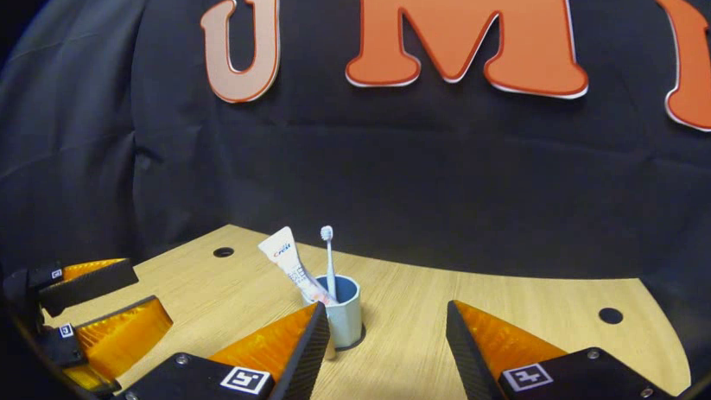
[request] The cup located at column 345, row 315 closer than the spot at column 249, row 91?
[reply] Yes
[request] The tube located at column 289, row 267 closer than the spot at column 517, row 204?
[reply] Yes
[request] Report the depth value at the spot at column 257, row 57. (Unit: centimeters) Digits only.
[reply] 47.6
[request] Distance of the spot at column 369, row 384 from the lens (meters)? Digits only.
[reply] 0.294
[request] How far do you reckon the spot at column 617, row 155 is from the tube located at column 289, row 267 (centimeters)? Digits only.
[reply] 52.4
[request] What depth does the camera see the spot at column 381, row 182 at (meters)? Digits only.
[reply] 0.502
